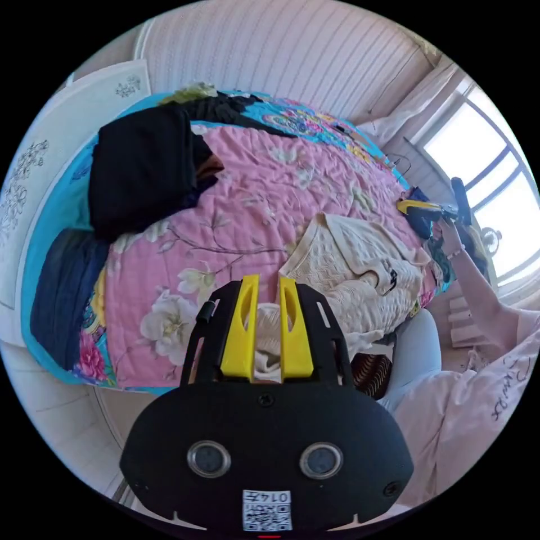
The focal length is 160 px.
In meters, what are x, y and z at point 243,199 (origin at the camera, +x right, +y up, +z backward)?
(-0.073, 0.187, -0.364)

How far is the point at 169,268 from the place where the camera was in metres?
0.258

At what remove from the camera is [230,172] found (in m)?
0.385

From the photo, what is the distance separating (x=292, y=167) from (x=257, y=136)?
0.241 meters

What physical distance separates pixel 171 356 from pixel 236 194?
0.386m

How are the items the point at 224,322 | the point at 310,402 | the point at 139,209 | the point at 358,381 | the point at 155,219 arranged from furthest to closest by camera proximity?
the point at 358,381, the point at 155,219, the point at 139,209, the point at 224,322, the point at 310,402

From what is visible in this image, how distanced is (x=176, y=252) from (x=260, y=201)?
0.235 meters

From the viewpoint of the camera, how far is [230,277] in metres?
0.295

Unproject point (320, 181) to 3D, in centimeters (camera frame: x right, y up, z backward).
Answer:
(17.4, 34.2, -50.4)

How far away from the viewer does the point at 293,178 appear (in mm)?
460

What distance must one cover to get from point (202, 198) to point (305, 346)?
39.6cm

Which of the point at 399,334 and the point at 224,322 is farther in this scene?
the point at 399,334

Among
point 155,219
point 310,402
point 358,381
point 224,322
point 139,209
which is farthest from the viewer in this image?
point 358,381

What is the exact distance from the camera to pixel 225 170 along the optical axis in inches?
15.01

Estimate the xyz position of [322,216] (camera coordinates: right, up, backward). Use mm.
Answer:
(138, 165, -413)

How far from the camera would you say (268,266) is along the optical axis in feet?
1.072

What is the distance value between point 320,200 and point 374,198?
0.361m

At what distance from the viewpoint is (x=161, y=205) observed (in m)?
0.243

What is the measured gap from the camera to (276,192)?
16.10 inches

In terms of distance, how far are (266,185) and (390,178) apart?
108.8 centimetres

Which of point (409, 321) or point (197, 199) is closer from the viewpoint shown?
point (197, 199)

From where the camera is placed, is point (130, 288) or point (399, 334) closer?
point (130, 288)

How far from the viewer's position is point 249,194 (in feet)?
1.235
